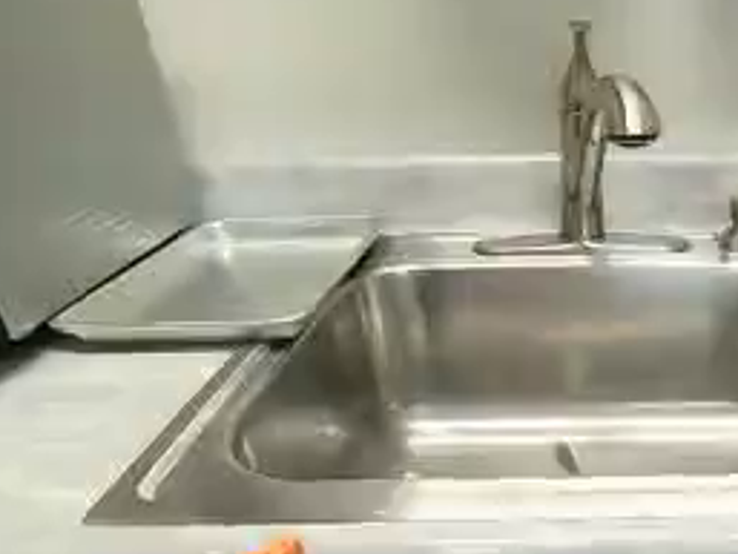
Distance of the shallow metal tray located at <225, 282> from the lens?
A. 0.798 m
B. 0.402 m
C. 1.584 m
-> A
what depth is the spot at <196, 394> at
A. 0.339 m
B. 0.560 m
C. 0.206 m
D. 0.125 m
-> B
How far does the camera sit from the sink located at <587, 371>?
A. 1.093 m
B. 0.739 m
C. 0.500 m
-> B
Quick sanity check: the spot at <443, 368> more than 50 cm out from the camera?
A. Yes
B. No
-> A
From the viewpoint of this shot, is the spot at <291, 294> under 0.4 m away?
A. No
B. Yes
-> A
